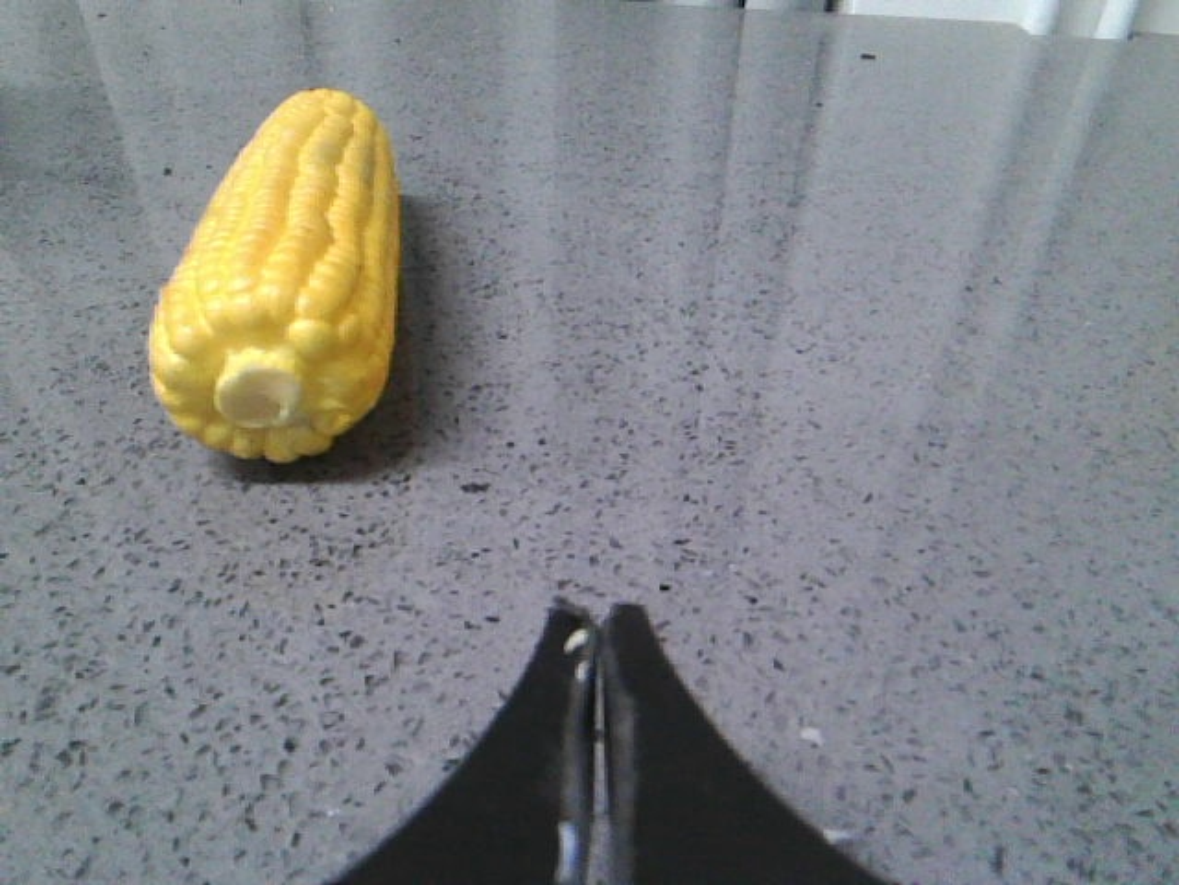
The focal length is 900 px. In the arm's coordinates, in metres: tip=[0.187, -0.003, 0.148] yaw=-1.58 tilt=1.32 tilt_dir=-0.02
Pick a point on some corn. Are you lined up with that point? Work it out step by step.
Corn: at (277, 308)
Where the gripper would land, going straight down: (594, 842)
Offset right in the image ≈ -0.063 m
Offset up in the image ≈ 0.083 m
Image right, in the arm's axes = (cos(yaw), sin(yaw)) = (cos(-1.58), sin(-1.58)) = (-0.009, -1.000)
Image up, in the arm's axes = (-sin(yaw), cos(yaw)) = (1.000, -0.009)
Move = offset right · image right + offset up · image up = -0.063 · (-0.009, -1.000) + 0.083 · (1.000, -0.009) = (0.084, 0.062) m
Target = tip + move = (0.187, -0.003) + (0.084, 0.062) = (0.271, 0.059) m
Distance to move = √(0.084² + 0.062²) = 0.104 m
Lined up (within 0.02 m)? 0.104 ≥ 0.02, so no
